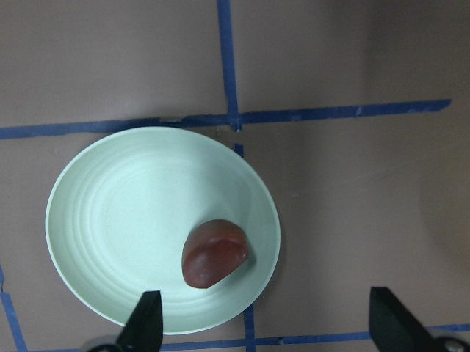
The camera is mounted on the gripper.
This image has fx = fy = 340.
**Question:** you need to point at the pale green plate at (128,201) - up or down in your camera picture?
**Answer:** up

**Question:** the depth at the pale green plate?
**Answer:** 30.8 cm

**Question:** Relative to the gripper, is the pale green plate on the left?
**Answer:** yep

